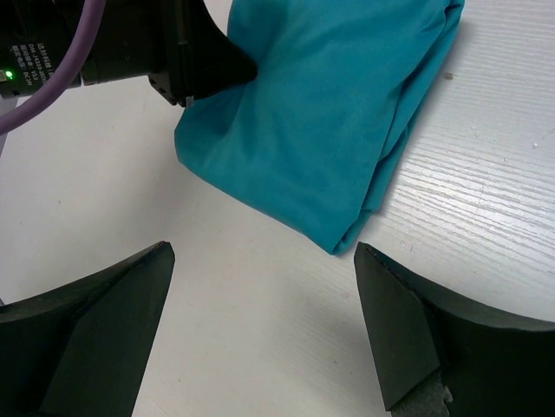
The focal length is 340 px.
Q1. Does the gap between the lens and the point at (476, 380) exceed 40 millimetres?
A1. Yes

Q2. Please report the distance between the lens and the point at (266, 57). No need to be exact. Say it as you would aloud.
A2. Three hundred eighteen millimetres

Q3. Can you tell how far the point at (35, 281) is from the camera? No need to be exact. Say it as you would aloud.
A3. Five hundred twenty-one millimetres

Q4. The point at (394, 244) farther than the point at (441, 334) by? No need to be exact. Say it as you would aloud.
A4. One hundred eighty millimetres

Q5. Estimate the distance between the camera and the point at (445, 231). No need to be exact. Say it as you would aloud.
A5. Two hundred thirty-six millimetres

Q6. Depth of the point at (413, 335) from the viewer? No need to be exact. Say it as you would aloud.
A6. Eighty-eight millimetres

